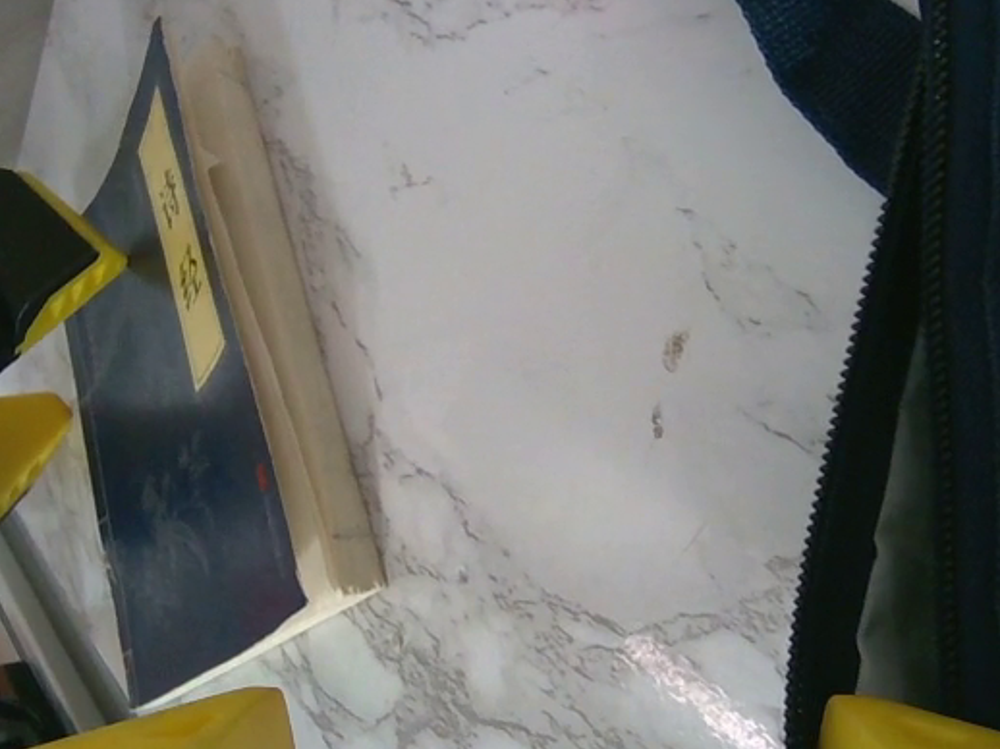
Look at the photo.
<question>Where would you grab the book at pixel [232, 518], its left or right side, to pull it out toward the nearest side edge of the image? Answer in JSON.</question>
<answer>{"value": "left"}</answer>
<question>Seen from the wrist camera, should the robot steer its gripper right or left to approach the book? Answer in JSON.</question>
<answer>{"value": "left"}</answer>
